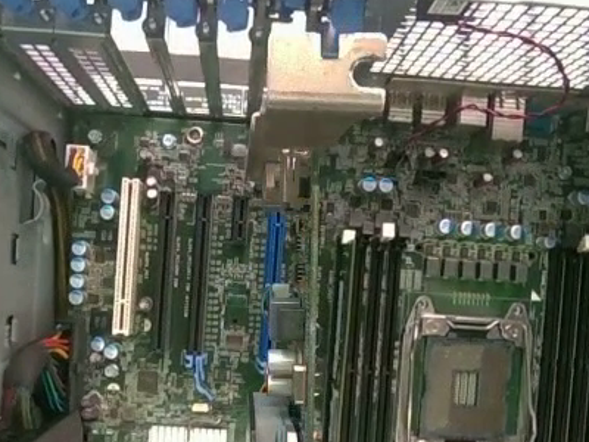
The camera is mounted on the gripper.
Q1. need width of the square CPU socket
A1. 0.050 metres

